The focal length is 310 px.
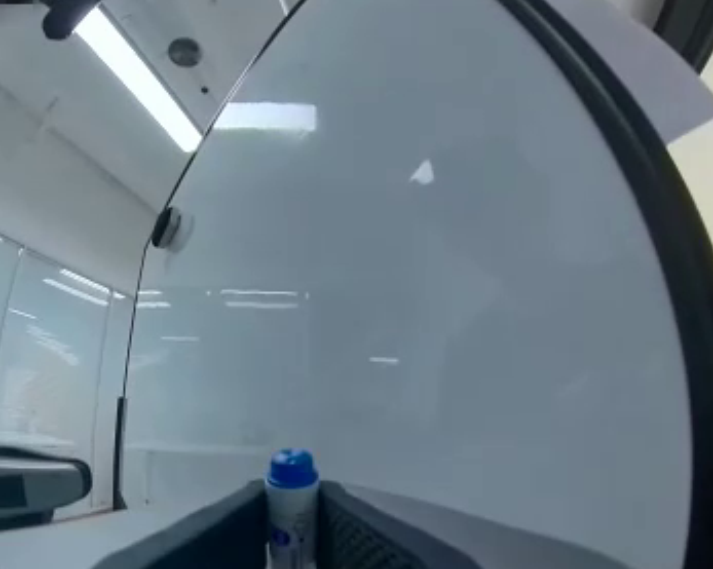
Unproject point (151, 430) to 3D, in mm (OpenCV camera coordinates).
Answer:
(-414, 294, 497)

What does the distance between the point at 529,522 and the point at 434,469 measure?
1.90 inches

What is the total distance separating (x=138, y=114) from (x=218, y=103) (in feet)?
2.249

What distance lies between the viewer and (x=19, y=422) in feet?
4.427

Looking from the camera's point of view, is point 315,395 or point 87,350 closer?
point 315,395

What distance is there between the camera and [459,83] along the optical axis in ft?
0.576

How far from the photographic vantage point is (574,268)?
11.6cm

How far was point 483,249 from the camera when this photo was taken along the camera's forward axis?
0.146 m

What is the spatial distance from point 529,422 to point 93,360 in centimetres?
329.4

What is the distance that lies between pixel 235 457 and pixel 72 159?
130.72 inches

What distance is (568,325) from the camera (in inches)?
4.42

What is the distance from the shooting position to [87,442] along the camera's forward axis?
1.915m

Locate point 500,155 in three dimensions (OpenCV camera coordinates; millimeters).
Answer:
(72, -64, 149)

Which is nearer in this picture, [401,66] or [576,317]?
[576,317]

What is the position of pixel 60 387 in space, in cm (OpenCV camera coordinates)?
(-248.4, 80.7, 178.8)

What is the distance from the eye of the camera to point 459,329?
0.145 meters

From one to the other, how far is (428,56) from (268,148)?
0.721 feet

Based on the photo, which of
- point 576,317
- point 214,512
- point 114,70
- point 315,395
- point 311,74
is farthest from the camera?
point 114,70

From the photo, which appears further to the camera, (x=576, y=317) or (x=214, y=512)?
(x=576, y=317)

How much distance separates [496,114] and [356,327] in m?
0.142

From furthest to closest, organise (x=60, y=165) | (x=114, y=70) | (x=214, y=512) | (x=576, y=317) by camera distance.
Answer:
1. (x=60, y=165)
2. (x=114, y=70)
3. (x=576, y=317)
4. (x=214, y=512)

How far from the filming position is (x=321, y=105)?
287 millimetres

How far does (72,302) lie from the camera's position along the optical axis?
6.733ft
